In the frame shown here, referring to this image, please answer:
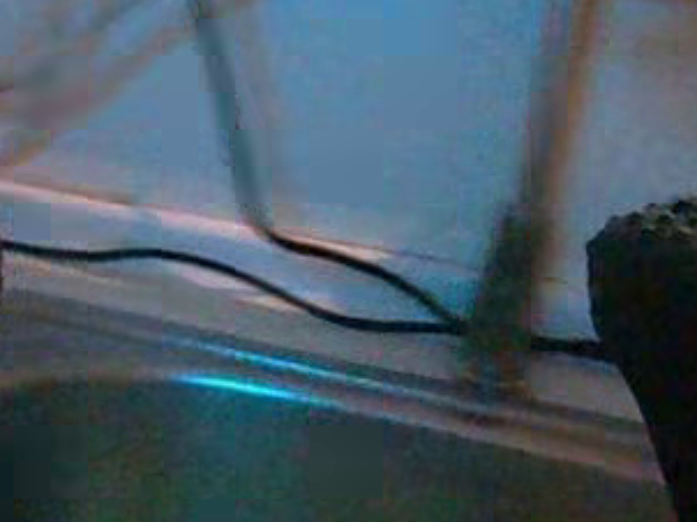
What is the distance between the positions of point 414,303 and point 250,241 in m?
0.094

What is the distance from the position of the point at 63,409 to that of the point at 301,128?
0.601ft

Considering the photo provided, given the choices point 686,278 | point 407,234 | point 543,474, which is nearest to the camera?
point 686,278

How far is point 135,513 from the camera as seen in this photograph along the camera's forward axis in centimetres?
43.5

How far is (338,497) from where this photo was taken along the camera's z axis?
0.438 m

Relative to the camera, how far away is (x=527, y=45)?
1.456 ft

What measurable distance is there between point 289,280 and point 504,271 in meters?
0.123

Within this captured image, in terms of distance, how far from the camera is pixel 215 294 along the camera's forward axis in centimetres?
50.3

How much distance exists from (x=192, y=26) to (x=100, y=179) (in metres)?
0.109

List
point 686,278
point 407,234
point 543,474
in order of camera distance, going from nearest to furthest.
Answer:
point 686,278
point 543,474
point 407,234

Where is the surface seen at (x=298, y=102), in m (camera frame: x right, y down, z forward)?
(-0.026, -0.082, 0.473)

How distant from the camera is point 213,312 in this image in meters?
0.485

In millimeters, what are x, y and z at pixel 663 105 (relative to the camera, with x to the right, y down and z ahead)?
(147, -75, 449)

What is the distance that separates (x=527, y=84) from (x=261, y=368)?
18.6cm

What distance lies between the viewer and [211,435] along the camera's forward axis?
1.428 ft

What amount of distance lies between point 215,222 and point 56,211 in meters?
0.093

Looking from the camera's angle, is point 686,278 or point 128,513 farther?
point 128,513

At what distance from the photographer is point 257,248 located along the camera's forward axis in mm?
507

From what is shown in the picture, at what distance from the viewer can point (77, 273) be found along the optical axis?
49.8 centimetres

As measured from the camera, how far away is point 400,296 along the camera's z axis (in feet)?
1.629

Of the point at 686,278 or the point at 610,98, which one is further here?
the point at 610,98

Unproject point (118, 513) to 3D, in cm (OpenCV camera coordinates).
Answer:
(-10.6, 11.6, 43.2)

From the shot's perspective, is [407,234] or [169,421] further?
[407,234]
